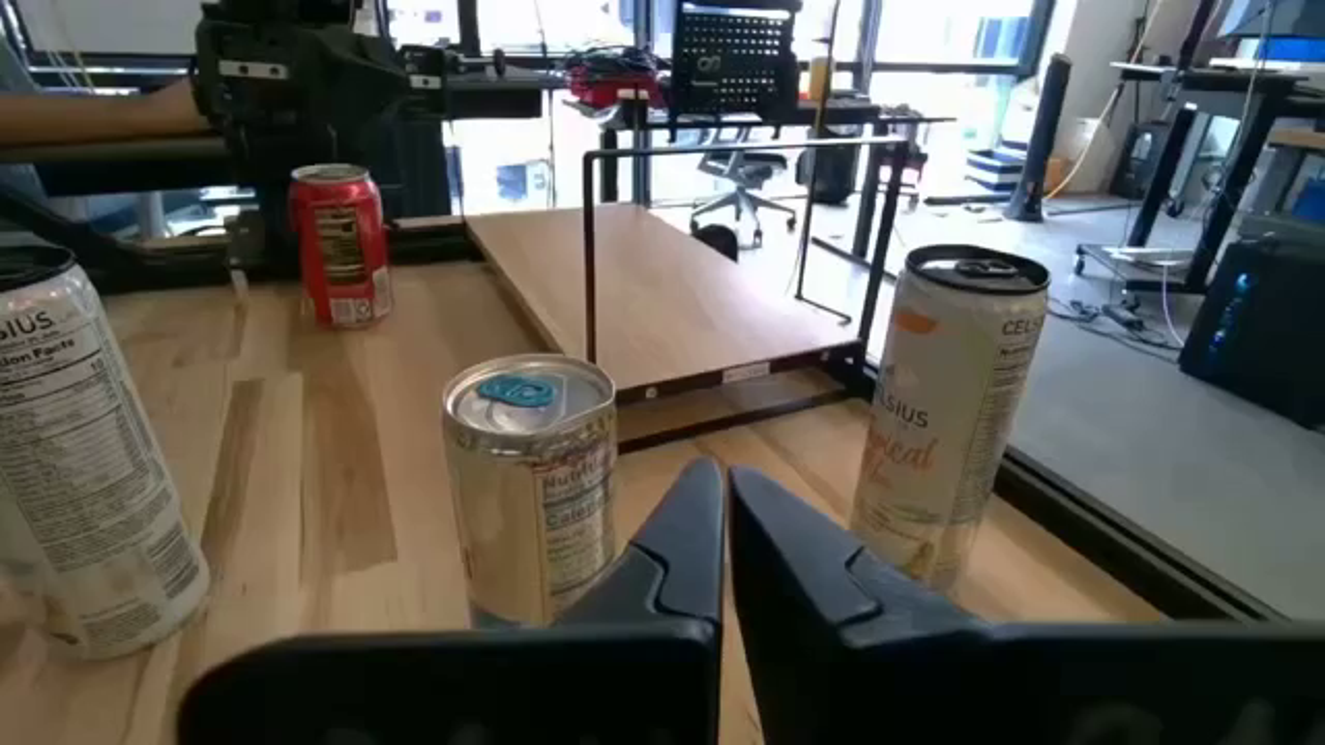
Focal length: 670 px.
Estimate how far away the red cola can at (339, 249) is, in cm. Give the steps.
Actual size ≈ 12.5 cm
Endpoints: (331, 165), (348, 325)
Size in the image = √((348 - 331)² + (325 - 165)²) = 161 px
Distance = focal length · actual size / size in the image = 670 · 12.5 / 161 = 52.0 cm
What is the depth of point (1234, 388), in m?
2.331
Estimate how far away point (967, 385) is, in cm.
25.3
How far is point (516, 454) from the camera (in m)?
0.187
